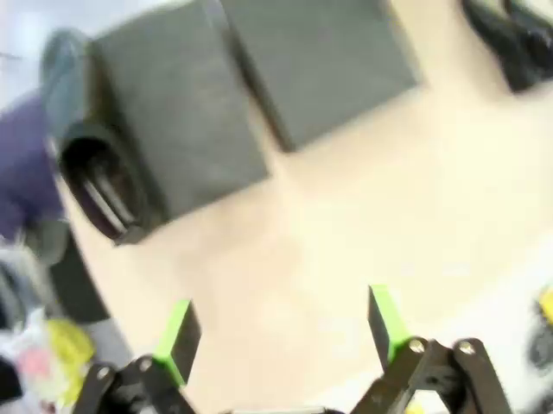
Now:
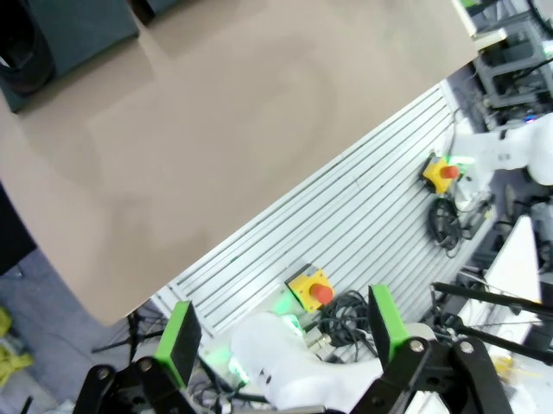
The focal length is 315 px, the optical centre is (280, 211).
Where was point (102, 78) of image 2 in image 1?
[225, 214]
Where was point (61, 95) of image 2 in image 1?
[177, 225]
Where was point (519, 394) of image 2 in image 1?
out of view
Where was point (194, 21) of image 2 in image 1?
[336, 150]
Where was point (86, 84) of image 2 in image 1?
[207, 218]
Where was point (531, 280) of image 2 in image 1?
out of view
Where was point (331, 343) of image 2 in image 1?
out of view
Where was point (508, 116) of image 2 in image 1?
out of view
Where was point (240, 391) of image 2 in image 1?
out of view
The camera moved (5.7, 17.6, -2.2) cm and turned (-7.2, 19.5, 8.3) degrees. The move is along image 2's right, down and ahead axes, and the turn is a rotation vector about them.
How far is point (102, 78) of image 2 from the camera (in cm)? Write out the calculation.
Match in image 1: (225, 214)
Lens distortion: too large to triangulate
Estimated depth ~ 39.5 cm
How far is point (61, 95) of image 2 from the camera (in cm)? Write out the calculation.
Match in image 1: (177, 225)
Lens distortion: too large to triangulate
Estimated depth ~ 37.0 cm
